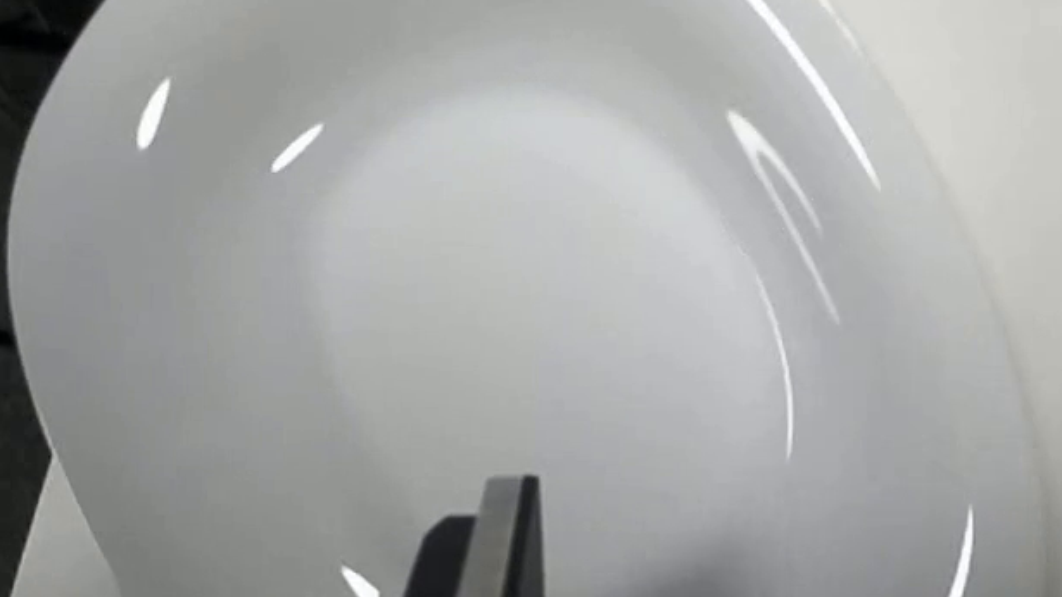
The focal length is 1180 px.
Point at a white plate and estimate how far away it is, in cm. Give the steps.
Position in the image: (480, 204)
Opposite edges: (25, 159), (1010, 362)
Size in the image = sqrt((1010 - 25)**2 + (362 - 159)**2) = 1006 px
Real size ~ 21.8 cm
Depth = focal length * real size / size in the image = 1180 * 21.8 / 1006 = 25.6 cm
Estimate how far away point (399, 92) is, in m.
0.255
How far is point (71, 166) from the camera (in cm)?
26.6
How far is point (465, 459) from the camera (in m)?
0.274
